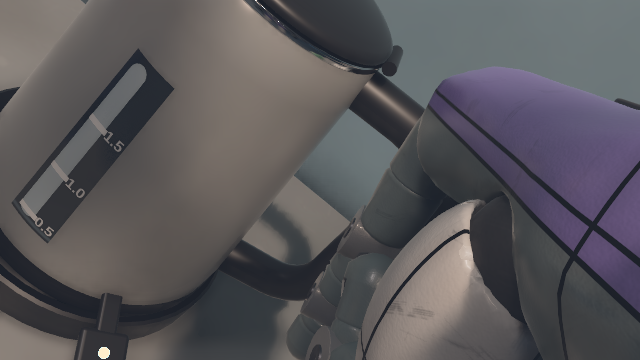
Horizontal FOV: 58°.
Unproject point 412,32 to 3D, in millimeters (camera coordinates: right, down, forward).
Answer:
(79, -126, 494)

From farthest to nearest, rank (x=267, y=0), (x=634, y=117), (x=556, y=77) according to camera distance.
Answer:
(x=556, y=77), (x=267, y=0), (x=634, y=117)

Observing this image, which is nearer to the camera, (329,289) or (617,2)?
(329,289)

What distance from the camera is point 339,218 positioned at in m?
0.581

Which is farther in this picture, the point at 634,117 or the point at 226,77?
the point at 226,77

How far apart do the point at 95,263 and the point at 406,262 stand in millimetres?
234

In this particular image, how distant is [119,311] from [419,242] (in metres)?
0.250

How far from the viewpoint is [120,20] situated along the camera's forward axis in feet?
0.810

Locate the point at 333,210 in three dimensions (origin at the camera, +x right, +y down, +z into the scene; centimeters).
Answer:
(1.4, 3.1, 58.2)

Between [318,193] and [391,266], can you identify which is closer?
[391,266]

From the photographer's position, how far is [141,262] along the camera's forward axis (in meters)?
0.294

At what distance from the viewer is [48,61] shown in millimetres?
284

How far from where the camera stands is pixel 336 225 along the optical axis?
1.867 feet

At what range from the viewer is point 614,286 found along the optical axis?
0.205ft

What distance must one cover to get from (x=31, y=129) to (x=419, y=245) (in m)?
0.242

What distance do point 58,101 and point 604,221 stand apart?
256 millimetres

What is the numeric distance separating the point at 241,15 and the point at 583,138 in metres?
0.171

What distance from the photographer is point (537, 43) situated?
48.1 cm

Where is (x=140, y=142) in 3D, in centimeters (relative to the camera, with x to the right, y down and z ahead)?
(-7.9, -1.7, 25.5)

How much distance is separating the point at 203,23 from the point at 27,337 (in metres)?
0.195

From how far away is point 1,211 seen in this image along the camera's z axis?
0.291 meters

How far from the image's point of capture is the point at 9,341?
0.970 feet

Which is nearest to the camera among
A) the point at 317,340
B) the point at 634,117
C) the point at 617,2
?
the point at 634,117
